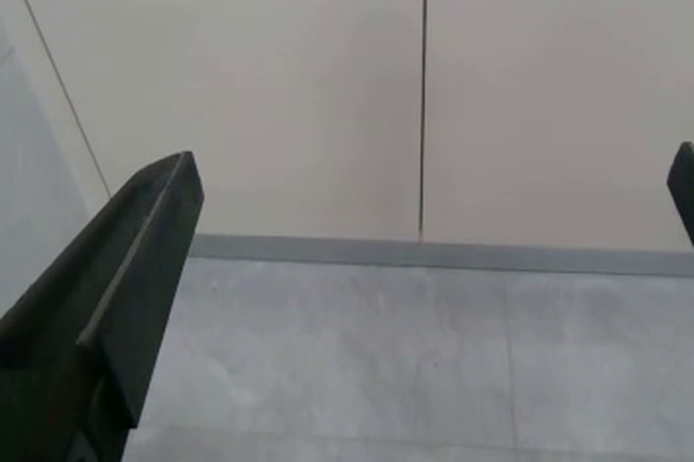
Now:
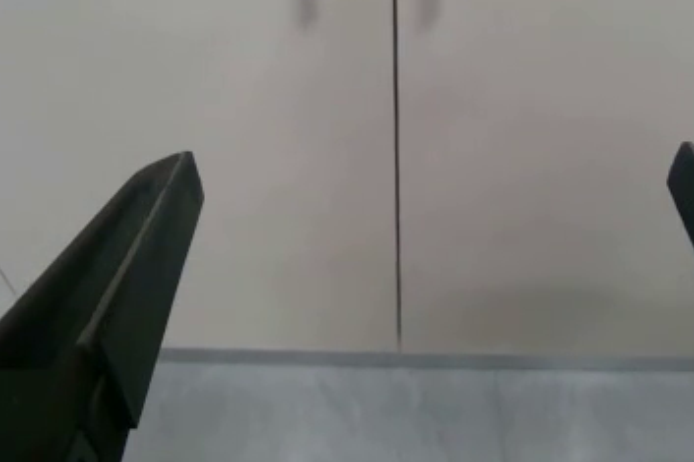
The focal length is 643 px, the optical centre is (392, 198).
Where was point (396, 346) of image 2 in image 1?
[417, 236]
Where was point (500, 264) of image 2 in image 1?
[506, 152]
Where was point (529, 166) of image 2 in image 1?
[530, 57]
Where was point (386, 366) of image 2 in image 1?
[406, 266]
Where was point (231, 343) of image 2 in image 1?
[277, 226]
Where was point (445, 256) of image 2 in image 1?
[460, 142]
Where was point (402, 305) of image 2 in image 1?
[423, 191]
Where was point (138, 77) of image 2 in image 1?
out of view
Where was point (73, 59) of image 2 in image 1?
out of view
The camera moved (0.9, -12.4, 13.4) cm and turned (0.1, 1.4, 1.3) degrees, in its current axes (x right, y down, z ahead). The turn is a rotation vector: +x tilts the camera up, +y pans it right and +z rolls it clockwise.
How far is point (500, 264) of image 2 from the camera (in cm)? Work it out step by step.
In image 1: (506, 152)
Lens distortion: small
Corrected for the turn = (506, 152) rotated by (-0.1, -1.4, -1.3) degrees = (489, 151)
Disparity in y = 151 − 264 = -113 px
Pixels from centre = 151 − 198 = -47 px
Depth = (focal length × move down − pixels from centre × move ahead) ÷ disparity = (643 × (-12.4) − (-47) × 13.4) ÷ (-113) = (-7973.2 − (-629.8)) ÷ (-113) = -7343.4 ÷ (-113) = 65.0 cm
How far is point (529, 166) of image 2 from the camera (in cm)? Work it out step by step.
In image 1: (530, 57)
Lens distortion: small
Corrected for the turn = (530, 57) rotated by (-0.1, -1.4, -1.3) degrees = (510, 56)
Disparity in y = 56 − 166 = -110 px
Pixels from centre = 56 − 198 = -142 px
Depth = (focal length × move down − pixels from centre × move ahead) ÷ disparity = (643 × (-12.4) − (-142) × 13.4) ÷ (-110) = (-7973.2 − (-1902.8)) ÷ (-110) = -6070.4 ÷ (-110) = 55.2 cm
